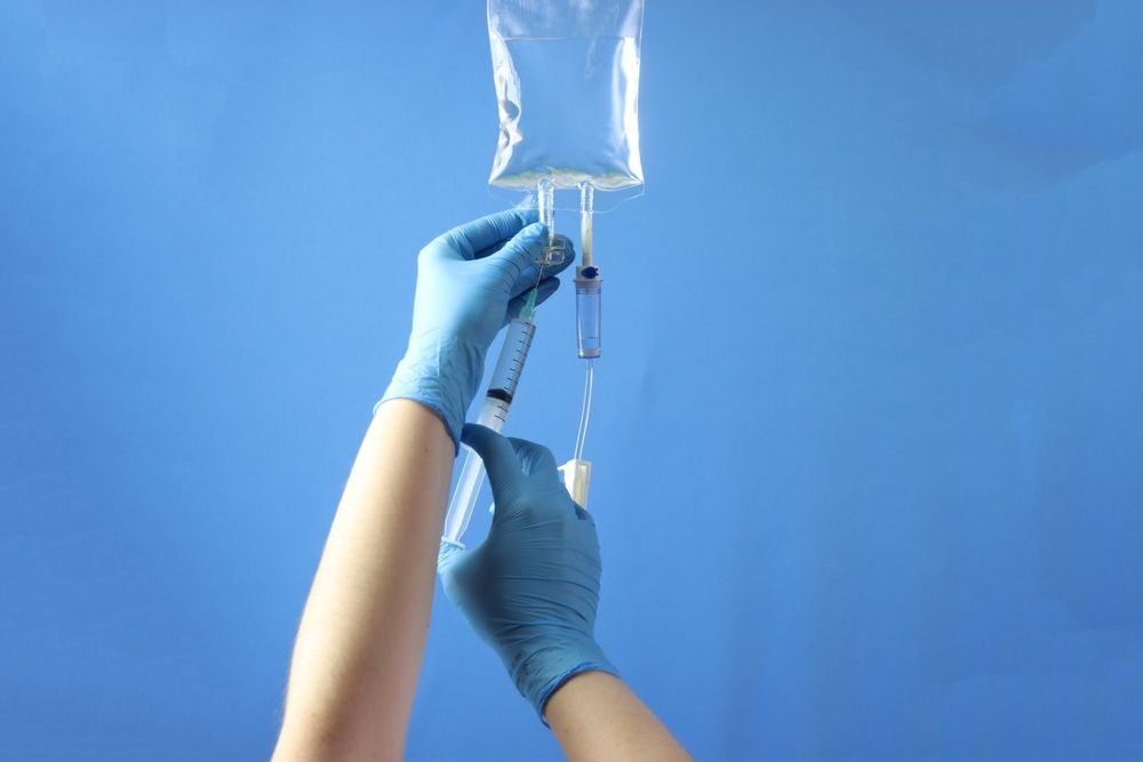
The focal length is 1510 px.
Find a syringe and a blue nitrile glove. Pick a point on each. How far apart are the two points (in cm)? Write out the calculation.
Syringe: pixel (492, 420), depth ≈ 102.8 cm
Blue nitrile glove: pixel (529, 570), depth ≈ 95.7 cm
Gap across the image ≈ 9.7 cm
Depth gap = 102.8 - 95.7 = 7.1 cm
Total distance = √(gap across the image² + depth gap²) = √(9.7² + 7.1²) = 12.0 cm
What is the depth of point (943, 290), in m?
1.20
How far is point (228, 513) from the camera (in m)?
1.22
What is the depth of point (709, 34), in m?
1.20
